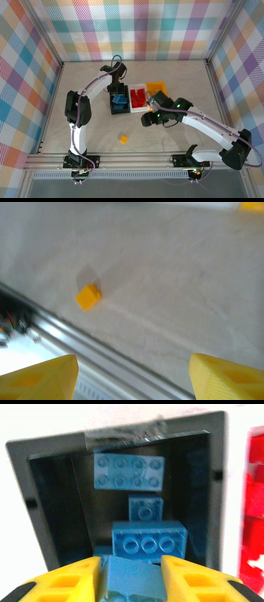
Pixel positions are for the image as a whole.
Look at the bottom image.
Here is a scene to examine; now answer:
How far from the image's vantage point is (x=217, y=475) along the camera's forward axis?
96 millimetres

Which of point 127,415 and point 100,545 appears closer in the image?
point 127,415

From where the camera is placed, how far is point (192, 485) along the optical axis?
0.122 m

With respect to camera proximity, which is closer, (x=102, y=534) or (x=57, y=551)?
(x=57, y=551)

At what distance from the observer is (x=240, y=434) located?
0.090 meters

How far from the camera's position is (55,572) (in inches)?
2.73

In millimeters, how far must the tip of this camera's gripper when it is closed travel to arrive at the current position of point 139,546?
53

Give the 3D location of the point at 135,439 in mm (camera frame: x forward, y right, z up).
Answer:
(88, 3, 35)

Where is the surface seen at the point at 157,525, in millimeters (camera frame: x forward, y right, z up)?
(144, 24, -20)

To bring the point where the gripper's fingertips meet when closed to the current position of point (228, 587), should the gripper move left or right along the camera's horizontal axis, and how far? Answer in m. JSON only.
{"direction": "right", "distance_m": 0.035}

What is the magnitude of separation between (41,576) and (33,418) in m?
0.148

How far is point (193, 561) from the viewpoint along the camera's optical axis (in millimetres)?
138

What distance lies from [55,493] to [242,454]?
0.400ft

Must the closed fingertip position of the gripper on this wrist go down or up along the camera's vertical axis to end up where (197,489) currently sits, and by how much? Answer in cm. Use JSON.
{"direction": "up", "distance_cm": 4.5}

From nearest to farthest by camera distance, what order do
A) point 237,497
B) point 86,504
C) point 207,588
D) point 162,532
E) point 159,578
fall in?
point 207,588, point 159,578, point 237,497, point 162,532, point 86,504

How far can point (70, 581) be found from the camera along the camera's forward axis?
7.0 centimetres

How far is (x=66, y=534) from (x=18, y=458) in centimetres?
6.4

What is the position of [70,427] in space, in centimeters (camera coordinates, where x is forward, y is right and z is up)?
(15.4, -5.7, 7.3)

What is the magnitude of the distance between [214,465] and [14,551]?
22.3 centimetres

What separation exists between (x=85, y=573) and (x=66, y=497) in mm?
82

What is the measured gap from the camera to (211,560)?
0.374 feet

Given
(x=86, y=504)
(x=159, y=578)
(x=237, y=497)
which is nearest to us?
(x=159, y=578)

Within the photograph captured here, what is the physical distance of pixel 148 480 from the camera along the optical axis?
14.8 centimetres

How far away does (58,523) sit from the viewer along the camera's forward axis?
0.373 feet

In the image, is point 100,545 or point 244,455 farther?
point 100,545

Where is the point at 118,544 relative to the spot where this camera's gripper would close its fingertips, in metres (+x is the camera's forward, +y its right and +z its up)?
(0.049, -0.010, -0.001)

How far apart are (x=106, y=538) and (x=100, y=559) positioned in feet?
0.337
